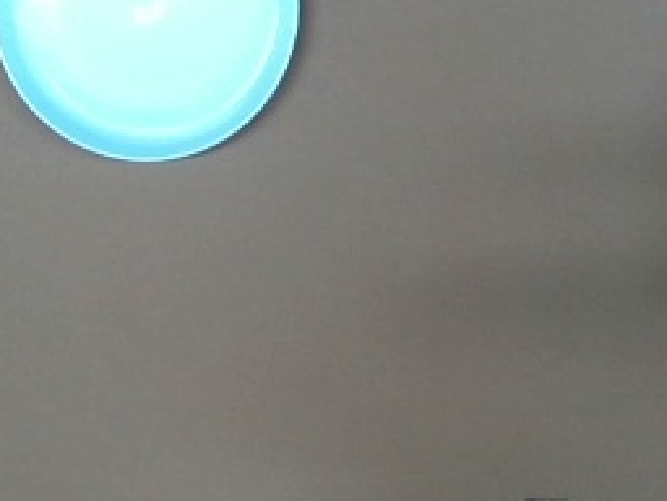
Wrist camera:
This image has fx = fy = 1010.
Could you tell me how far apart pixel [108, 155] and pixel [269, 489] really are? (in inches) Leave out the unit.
9.5

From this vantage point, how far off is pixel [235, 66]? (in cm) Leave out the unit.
60.3

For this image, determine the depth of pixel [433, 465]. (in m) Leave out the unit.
0.666

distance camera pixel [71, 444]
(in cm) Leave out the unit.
66.3

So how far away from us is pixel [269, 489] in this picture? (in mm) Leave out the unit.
669

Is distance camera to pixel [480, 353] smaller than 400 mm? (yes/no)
no

